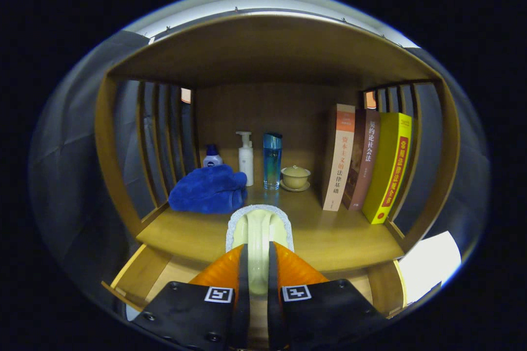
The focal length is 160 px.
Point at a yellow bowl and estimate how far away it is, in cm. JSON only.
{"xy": [296, 174], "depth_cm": 43.1}
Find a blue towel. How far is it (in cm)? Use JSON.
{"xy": [209, 191], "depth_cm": 34.9}
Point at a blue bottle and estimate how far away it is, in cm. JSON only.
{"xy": [272, 138], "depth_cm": 40.7}
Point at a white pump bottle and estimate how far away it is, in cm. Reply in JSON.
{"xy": [246, 151], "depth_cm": 46.4}
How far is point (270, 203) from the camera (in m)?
0.41
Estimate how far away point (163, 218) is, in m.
0.33
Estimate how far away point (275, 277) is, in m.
0.08
